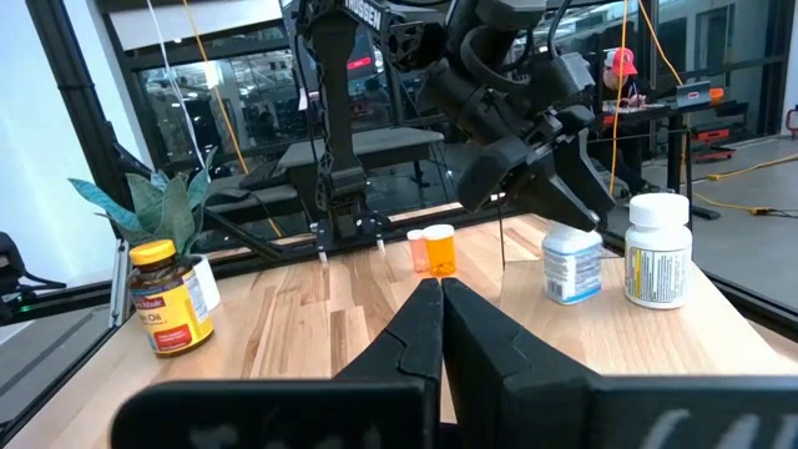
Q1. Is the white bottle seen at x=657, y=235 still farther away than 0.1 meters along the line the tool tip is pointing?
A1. yes

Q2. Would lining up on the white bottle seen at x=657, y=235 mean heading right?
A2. yes

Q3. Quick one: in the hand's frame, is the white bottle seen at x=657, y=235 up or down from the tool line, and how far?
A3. down 0.070 meters

